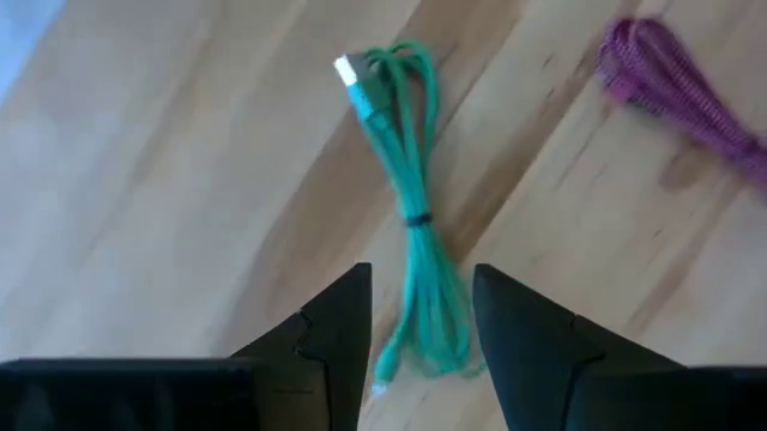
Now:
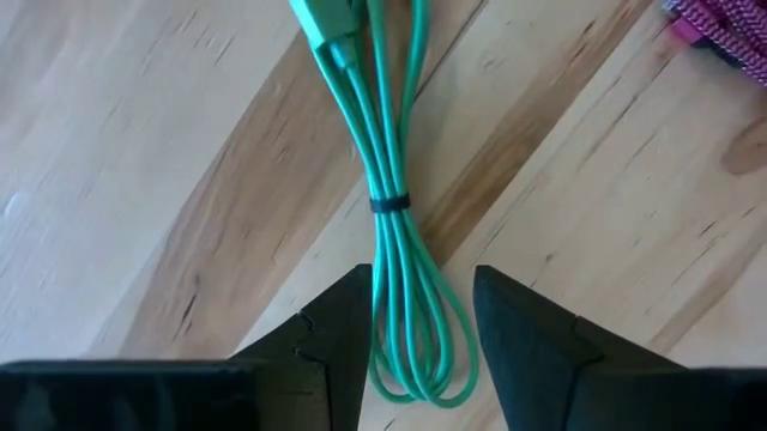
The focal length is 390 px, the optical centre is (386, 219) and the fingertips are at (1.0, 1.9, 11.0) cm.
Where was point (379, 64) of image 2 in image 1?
[406, 126]
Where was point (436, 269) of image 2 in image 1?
[454, 268]
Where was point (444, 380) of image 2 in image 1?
[465, 355]
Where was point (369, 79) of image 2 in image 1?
[400, 135]
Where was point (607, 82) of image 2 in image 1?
[567, 129]
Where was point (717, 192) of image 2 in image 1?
[661, 204]
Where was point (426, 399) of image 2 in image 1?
[452, 371]
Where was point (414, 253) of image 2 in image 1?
[435, 257]
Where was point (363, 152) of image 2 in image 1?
[396, 185]
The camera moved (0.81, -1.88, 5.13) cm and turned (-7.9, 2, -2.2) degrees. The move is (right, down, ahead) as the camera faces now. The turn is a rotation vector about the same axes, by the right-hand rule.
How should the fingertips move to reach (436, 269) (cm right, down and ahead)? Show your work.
Match in image 1: (454, 268)
Lens distortion: small
With the camera's turn undone = (454, 268) rotated by (7.9, -2, 2.2) degrees = (439, 216)
Shift in y = 216 - 269 = -53 px
Pixels from centre = 216 - 219 = -3 px
Depth = (focal length · move down - pixels from centre · move ahead) / shift = (390 · (-1.88) - (-3) · 5.13) / (-53) = (-733.2 - (-15.39)) / (-53) = -717.81 / (-53) = 13.5 cm
Right of the camera = (x - centre x) · depth / focal length = (436 - 386) · 13.5 / 390 = 1.7 cm
Down from the camera = (y - centre y) · depth / focal length = (269 - 219) · 13.5 / 390 = 1.7 cm
Offset = (right, down, depth) - fingertips = (1.7, 1.7, 13.5) - (1.0, 1.9, 11.0) = (0.7, -0.2, 2.5) cm
Between the fingers? no
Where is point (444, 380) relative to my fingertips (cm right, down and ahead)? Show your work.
Match in image 1: (465, 355)
Lens distortion: small
With the camera's turn undone = (465, 355) rotated by (7.9, -2, 2.2) degrees = (444, 299)
Shift in y = 299 - 380 = -81 px
Pixels from centre = 299 - 219 = 80 px
Depth = (focal length · move down - pixels from centre · move ahead) / shift = (390 · (-1.88) - 80 · 5.13) / (-81) = (-733.2 - 410.4) / (-81) = -1143.6 / (-81) = 14.1 cm
Right of the camera = (x - centre x) · depth / focal length = (444 - 386) · 14.1 / 390 = 2.1 cm
Down from the camera = (y - centre y) · depth / focal length = (380 - 219) · 14.1 / 390 = 5.8 cm
Offset = (right, down, depth) - fingertips = (2.1, 5.8, 14.1) - (1.0, 1.9, 11.0) = (1.1, 3.9, 3.1) cm
Between the fingers? no
